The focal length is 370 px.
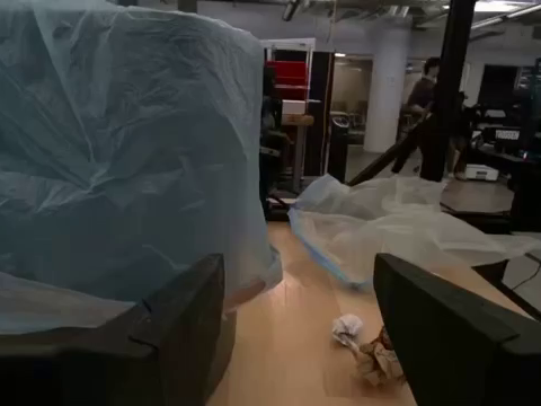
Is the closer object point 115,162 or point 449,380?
point 449,380

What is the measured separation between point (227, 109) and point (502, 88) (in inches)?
206.28

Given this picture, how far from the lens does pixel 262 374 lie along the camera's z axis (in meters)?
0.332

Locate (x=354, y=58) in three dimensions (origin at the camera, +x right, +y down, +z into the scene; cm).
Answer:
(113.5, -195.8, 492.4)

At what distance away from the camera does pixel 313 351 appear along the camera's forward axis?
0.366 metres

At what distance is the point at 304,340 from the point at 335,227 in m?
0.297

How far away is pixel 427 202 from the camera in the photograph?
27.84 inches

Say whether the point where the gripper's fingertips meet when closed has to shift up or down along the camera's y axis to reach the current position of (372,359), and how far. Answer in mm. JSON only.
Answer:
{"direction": "down", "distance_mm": 124}

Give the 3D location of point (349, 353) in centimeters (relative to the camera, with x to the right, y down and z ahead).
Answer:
(8.1, 15.3, 36.8)

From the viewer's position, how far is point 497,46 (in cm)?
435.9

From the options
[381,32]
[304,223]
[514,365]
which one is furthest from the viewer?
[381,32]

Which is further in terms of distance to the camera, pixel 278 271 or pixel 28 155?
pixel 278 271

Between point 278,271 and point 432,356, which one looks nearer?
point 432,356

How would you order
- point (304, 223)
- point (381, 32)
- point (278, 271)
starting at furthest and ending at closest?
point (381, 32), point (304, 223), point (278, 271)

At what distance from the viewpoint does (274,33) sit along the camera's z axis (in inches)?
193.31

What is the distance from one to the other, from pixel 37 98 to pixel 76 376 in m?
0.207

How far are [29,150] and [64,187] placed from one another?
0.028 m

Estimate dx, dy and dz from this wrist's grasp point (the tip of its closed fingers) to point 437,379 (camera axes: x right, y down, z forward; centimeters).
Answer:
(2.4, 1.6, -3.5)

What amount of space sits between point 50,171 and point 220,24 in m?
0.132

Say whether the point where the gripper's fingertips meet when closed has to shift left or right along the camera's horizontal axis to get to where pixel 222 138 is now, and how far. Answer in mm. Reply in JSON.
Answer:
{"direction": "left", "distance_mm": 39}

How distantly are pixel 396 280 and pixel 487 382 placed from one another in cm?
3.3

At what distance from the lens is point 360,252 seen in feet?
1.845

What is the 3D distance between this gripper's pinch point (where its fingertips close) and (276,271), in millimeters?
174

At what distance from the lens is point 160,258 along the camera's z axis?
229 mm

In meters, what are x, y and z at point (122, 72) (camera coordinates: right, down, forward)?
(-0.080, -0.070, 0.195)

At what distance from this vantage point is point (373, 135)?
5152mm

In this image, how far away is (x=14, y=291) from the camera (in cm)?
22.5
